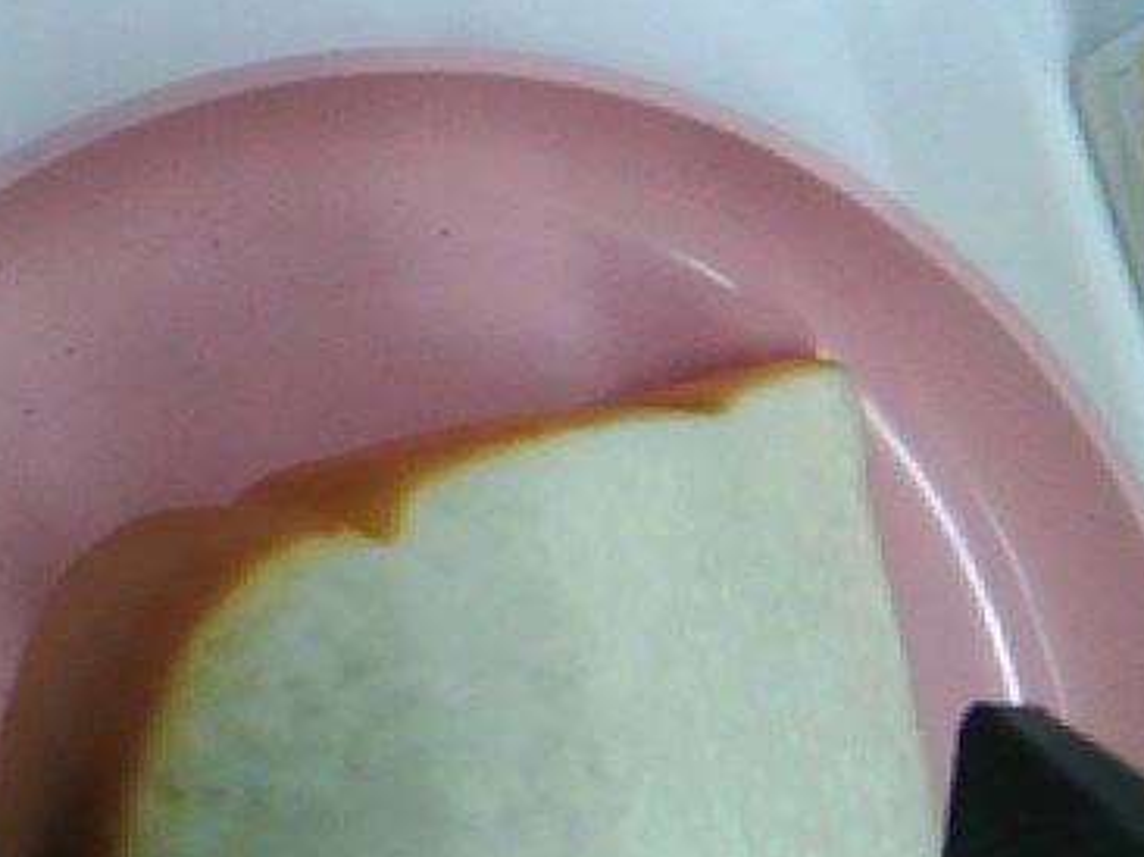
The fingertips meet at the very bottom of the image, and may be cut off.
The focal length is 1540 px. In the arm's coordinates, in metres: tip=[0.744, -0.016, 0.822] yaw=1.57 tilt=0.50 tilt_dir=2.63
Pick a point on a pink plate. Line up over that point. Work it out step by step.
Pink plate: at (264, 267)
Spot straight below the gripper: (271, 688)
Error right in the image ≈ -0.003 m
Error up in the image ≈ 0.057 m
Image right, in the arm's axes = (cos(yaw), sin(yaw)) = (cos(1.57), sin(1.57)) = (0.001, 1.000)
Image up, in the arm's axes = (-sin(yaw), cos(yaw)) = (-1.000, 0.001)
Move = error right * image right + error up * image up = -0.003 * (0.001, 1.000) + 0.057 * (-1.000, 0.001) = (-0.057, -0.003) m
Target = tip + move = (0.744, -0.016) + (-0.057, -0.003) = (0.687, -0.019) m
Distance to move = sqrt((-0.057)^2 + (-0.003)^2) = 0.057 m
Lined up to begin with (within 0.02 m)? 0.057 >= 0.02, so no
